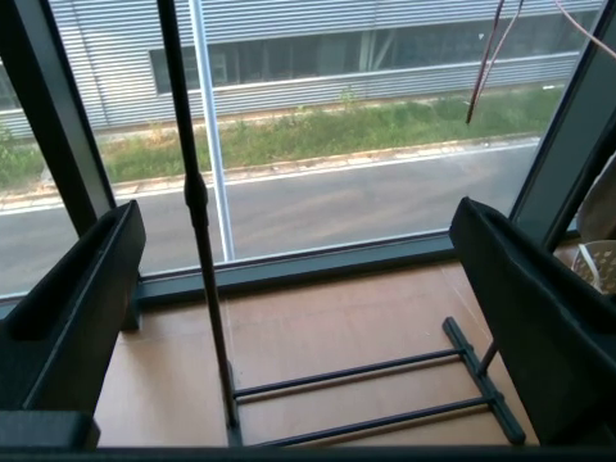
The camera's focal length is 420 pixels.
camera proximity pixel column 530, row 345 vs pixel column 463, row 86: Pixel column 530, row 345.
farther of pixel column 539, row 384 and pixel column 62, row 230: Pixel column 62, row 230.
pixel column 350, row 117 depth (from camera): 1.22m.
